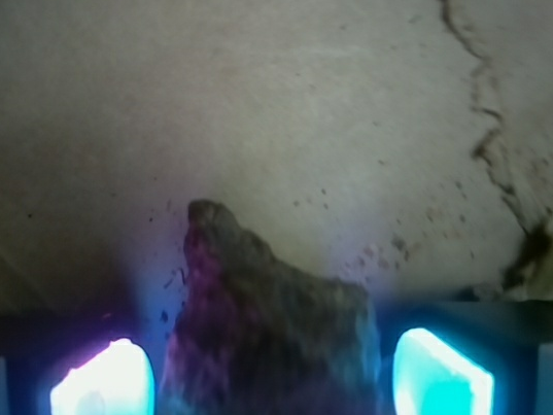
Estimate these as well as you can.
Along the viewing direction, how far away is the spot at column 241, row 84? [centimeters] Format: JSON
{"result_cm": 6.3}
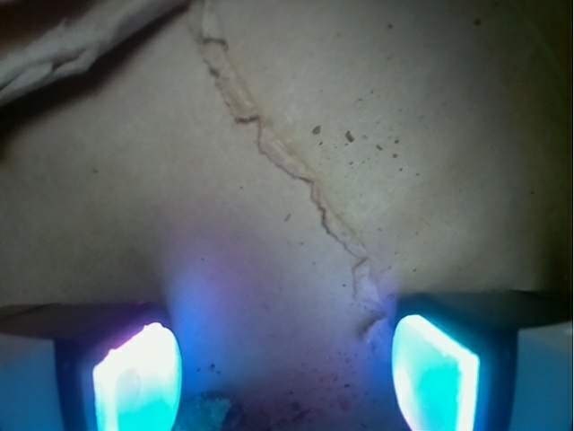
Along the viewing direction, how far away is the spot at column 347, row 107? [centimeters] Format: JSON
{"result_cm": 7.8}
